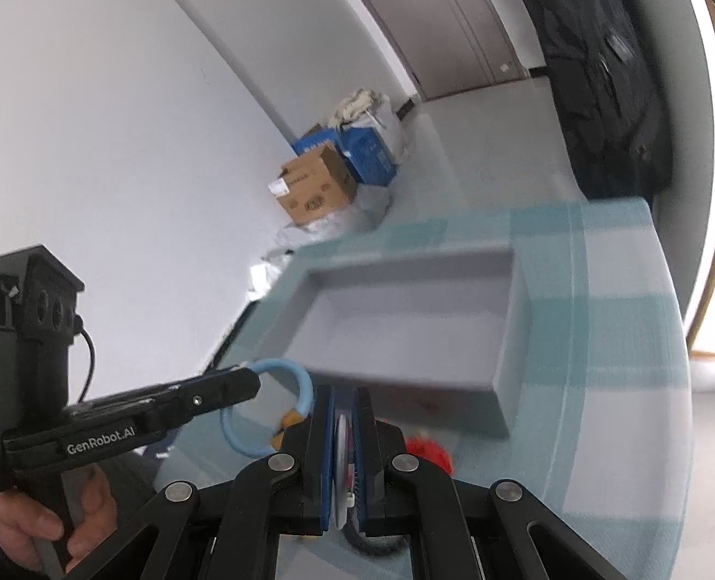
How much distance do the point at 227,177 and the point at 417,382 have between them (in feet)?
4.026

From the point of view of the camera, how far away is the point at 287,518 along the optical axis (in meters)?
0.060

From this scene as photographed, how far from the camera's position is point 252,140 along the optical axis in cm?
123.4

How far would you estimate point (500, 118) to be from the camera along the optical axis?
1.503 meters

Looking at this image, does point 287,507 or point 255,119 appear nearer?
point 287,507

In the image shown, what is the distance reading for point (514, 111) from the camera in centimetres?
149.0

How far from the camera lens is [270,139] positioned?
1.302 m

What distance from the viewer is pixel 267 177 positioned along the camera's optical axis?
1298mm

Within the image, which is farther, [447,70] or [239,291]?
[447,70]

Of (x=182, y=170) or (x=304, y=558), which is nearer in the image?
(x=304, y=558)

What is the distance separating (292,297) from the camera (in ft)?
0.915

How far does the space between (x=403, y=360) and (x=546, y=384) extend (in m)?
0.110

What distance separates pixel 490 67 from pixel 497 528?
8.550 feet

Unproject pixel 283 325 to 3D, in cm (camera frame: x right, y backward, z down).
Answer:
(-6.1, -27.0, 2.9)

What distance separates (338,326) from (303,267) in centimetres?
15.0

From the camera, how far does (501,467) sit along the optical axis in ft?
0.514

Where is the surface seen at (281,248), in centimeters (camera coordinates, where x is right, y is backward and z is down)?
(-30.7, -132.5, -17.0)
